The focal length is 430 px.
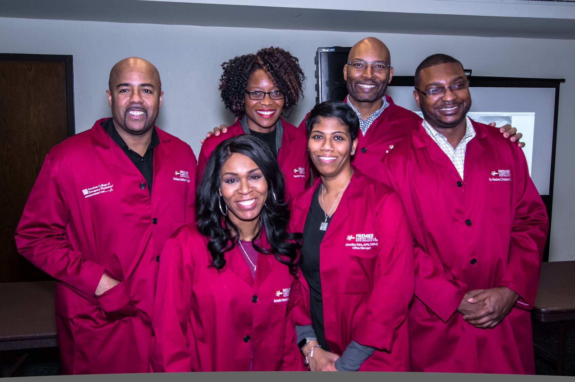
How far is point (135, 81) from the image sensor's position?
2.14 m

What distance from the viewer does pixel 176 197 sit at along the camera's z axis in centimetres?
220

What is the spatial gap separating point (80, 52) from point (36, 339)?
10.0 ft

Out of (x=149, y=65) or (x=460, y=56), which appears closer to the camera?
(x=149, y=65)

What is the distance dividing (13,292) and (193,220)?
147cm

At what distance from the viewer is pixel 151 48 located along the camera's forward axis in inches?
173

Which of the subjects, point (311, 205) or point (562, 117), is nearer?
point (311, 205)

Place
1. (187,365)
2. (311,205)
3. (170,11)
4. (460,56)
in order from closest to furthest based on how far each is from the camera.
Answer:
(187,365) < (311,205) < (170,11) < (460,56)

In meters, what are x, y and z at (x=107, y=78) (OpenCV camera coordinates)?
(-1.84, -1.15, 4.40)

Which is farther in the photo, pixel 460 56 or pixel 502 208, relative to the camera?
pixel 460 56

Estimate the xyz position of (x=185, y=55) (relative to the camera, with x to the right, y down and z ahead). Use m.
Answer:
(-1.06, -1.40, 4.47)

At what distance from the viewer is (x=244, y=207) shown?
5.96 ft

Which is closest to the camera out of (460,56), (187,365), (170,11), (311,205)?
(187,365)

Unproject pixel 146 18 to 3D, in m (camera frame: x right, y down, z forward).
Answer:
(-1.36, -1.67, 4.16)

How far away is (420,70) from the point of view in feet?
7.51

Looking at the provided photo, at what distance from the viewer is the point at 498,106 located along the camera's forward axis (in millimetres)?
5008

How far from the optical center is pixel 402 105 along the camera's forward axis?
481cm

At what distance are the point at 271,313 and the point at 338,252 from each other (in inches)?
14.9

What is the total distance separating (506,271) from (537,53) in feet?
13.5

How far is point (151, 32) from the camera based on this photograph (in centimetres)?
439

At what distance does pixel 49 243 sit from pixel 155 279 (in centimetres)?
51

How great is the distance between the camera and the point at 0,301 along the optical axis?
2.67m

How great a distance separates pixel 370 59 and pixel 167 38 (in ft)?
8.48
